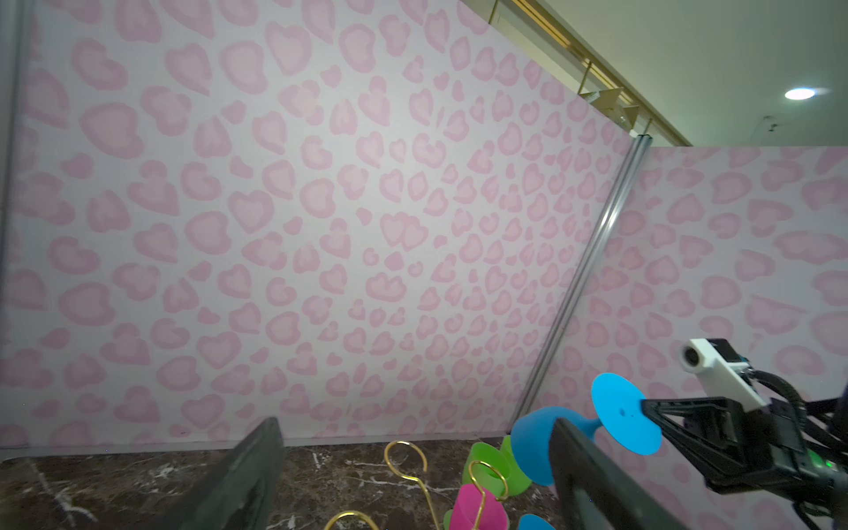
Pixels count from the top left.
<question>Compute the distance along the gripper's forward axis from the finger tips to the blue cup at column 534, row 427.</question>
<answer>I'd say 0.192 m.</answer>
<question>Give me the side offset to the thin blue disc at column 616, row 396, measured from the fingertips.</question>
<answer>Estimate: 0.223 m to the right.</answer>
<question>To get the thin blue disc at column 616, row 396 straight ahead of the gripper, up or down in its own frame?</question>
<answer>Go down.</answer>
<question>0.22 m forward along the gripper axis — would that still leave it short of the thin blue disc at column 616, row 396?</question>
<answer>no</answer>
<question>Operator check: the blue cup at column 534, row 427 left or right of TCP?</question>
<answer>Right!</answer>
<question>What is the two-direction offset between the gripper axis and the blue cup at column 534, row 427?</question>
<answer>Shift 0.162 m to the right and 0.261 m down.</answer>
